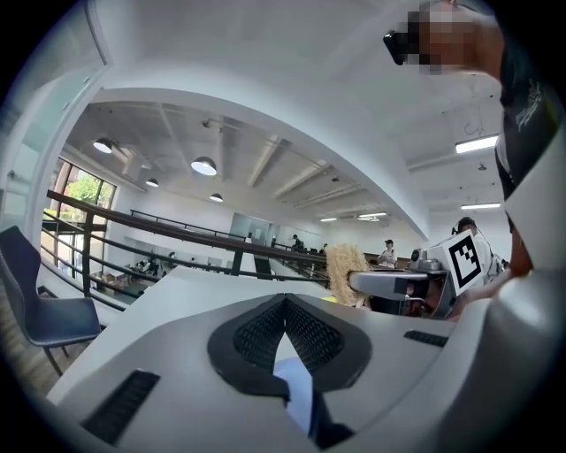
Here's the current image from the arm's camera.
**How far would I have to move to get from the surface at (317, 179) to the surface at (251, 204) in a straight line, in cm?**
339.3 cm

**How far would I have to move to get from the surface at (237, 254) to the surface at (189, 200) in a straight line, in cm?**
618.4 cm

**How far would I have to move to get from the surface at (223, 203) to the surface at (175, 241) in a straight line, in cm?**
273.9 cm

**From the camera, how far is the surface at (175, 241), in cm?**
486.0 cm

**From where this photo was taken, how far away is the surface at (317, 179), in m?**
4.567 m

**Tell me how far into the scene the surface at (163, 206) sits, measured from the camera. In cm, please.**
490.1 cm

